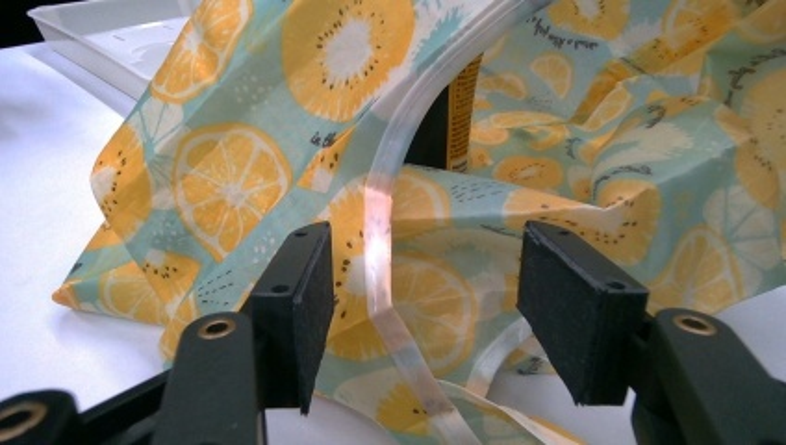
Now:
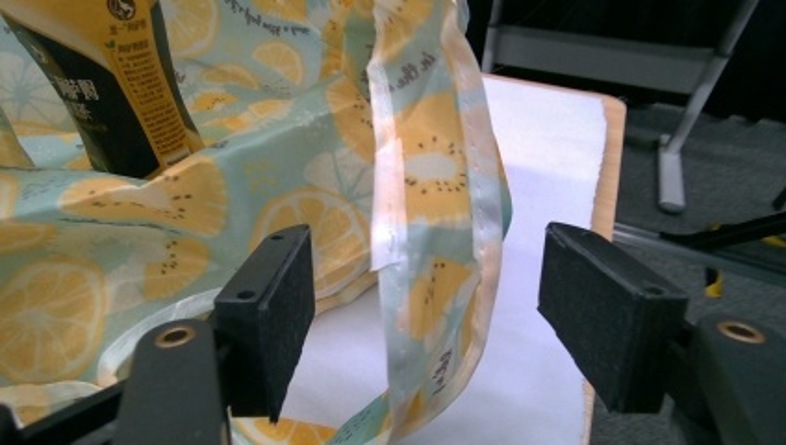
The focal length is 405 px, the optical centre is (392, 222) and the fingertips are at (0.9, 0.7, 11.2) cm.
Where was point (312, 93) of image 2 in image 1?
[701, 122]
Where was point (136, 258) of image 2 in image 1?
[495, 267]
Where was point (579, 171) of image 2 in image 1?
out of view
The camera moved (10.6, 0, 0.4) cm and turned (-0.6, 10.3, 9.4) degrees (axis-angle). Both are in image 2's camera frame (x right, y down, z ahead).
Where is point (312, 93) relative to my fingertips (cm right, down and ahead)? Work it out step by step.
Match in image 1: (701, 122)
Lens distortion: small
With the camera's turn undone = (701, 122) rotated by (0.6, -10.3, -9.4) degrees = (582, 90)
Parallax in x = 582 - 312 = 270 px
Pixels from centre = 582 - 392 = 190 px
Depth = (focal length × move right - pixels from centre × move ahead) / parallax = (405 × 10.6 - 190 × 0.4) / 270 = (4293 - 76) / 270 = 4217 / 270 = 15.6 cm
Right of the camera = (x - centre x) × depth / focal length = (312 - 392) × 15.6 / 405 = -3.1 cm
Down from the camera = (y - centre y) × depth / focal length = (93 - 222) × 15.6 / 405 = -5.0 cm
From the fingertips = (right, down, depth) - fingertips = (-3.1, -5.0, 15.6) - (0.9, 0.7, 11.2) = (-4.0, -5.7, 4.4) cm
Between the fingers? no
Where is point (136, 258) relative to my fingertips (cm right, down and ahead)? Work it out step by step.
Match in image 1: (495, 267)
Lens distortion: small
With the camera's turn undone = (495, 267) rotated by (0.6, -10.3, -9.4) degrees = (426, 250)
Parallax in x = 426 - 136 = 290 px
Pixels from centre = 426 - 392 = 34 px
Depth = (focal length × move right - pixels from centre × move ahead) / parallax = (405 × 10.6 - 34 × 0.4) / 290 = (4293 - 13.6) / 290 = 4279.4 / 290 = 14.8 cm
Right of the camera = (x - centre x) × depth / focal length = (136 - 392) × 14.8 / 405 = -9.4 cm
Down from the camera = (y - centre y) × depth / focal length = (258 - 222) × 14.8 / 405 = 1.3 cm
From the fingertips = (right, down, depth) - fingertips = (-9.4, 1.3, 14.8) - (0.9, 0.7, 11.2) = (-10.3, 0.6, 3.6) cm
Between the fingers? no
